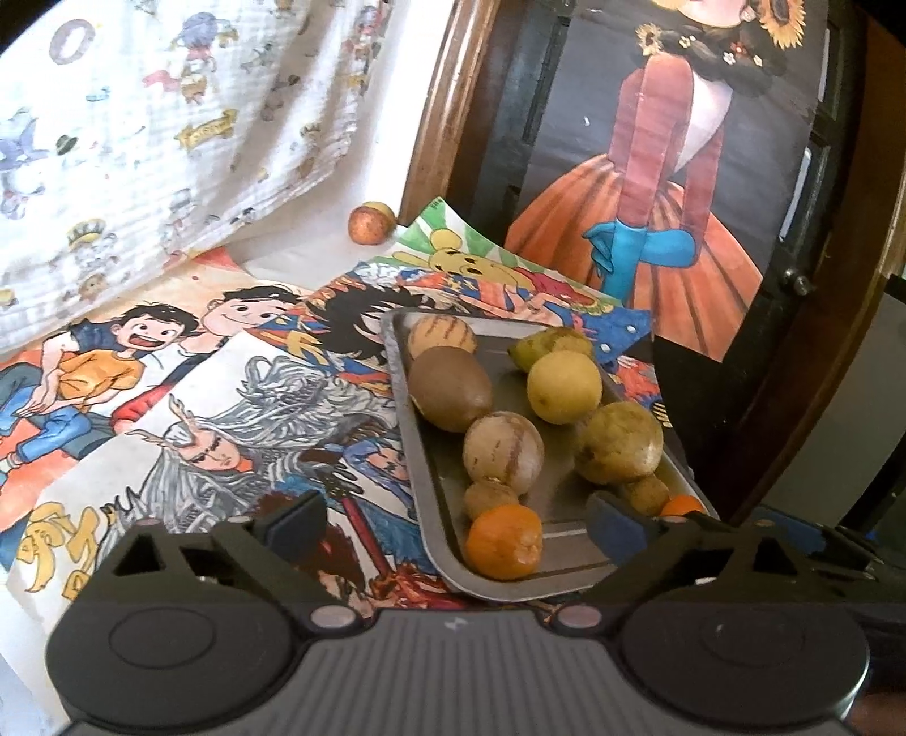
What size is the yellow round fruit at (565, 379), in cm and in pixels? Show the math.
Real span ≈ 5.4 cm
Opposite edges: (565, 350), (565, 424)
Span in the image = 424 - 350 = 74 px
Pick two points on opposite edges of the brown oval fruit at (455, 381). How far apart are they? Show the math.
Real span ≈ 4.8 cm
Opposite edges: (419, 412), (478, 363)
Span in the image = √((478 - 419)² + (412 - 363)²) = 77 px
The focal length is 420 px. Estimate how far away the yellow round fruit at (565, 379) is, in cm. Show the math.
Depth = focal length · real span / span in the image = 420 · 5.4 / 74 = 30.6 cm
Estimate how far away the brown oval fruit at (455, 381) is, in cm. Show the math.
Depth = focal length · real span / span in the image = 420 · 4.8 / 77 = 26.2 cm
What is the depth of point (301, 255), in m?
0.505
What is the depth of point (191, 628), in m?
0.048
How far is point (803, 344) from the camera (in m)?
0.713
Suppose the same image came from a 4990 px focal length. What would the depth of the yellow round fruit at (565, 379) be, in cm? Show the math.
Depth = focal length · real span / span in the image = 4990 · 5.4 / 74 = 364.1 cm
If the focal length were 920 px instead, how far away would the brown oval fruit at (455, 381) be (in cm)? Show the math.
Depth = focal length · real span / span in the image = 920 · 4.8 / 77 = 57.4 cm
